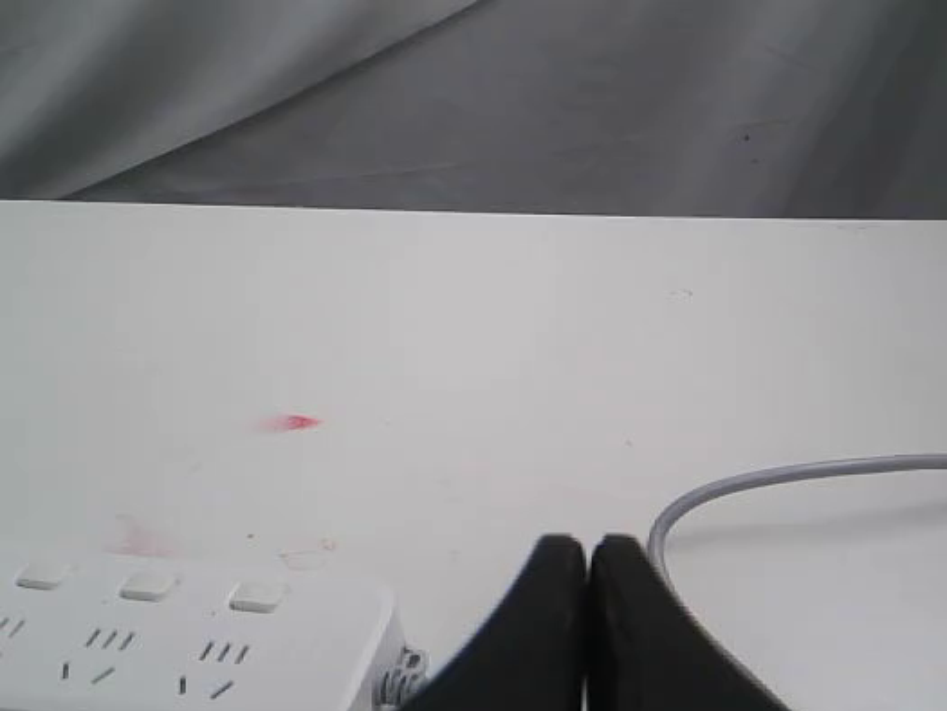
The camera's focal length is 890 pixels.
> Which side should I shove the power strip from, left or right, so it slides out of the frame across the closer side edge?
Right.
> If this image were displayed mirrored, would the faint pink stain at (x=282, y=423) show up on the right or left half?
Right.
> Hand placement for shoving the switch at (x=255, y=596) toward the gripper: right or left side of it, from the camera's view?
Left.
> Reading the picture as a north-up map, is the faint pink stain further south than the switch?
No.
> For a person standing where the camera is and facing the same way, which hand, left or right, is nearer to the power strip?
Left.
